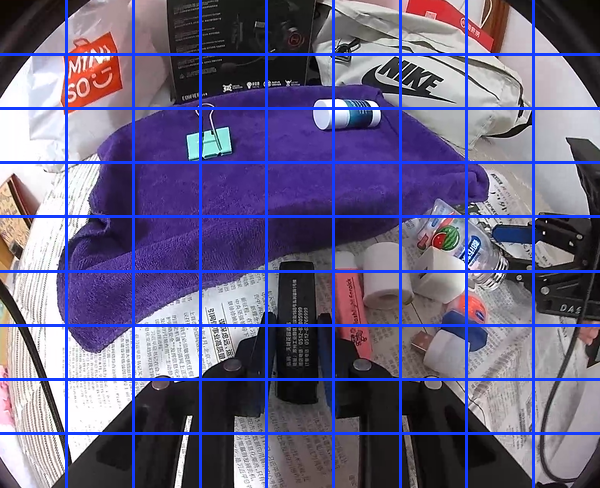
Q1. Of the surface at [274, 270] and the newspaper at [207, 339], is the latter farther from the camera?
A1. no

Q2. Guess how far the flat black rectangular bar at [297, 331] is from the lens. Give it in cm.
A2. 10.9 centimeters

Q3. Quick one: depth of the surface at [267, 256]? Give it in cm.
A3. 13.6 centimeters

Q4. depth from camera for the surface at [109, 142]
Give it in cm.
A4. 17.2 centimeters

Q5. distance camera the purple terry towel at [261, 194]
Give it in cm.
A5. 17.5 centimeters

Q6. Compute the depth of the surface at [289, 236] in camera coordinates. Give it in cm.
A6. 13.3 centimeters

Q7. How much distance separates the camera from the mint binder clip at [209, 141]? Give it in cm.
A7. 19.4 centimeters

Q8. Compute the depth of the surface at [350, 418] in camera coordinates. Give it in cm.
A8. 9.4 centimeters

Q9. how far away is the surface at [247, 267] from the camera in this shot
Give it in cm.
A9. 13.4 centimeters

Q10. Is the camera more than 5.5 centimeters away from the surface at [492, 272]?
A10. yes

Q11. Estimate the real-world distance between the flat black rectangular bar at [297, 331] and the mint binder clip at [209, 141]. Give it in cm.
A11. 18.3 centimeters

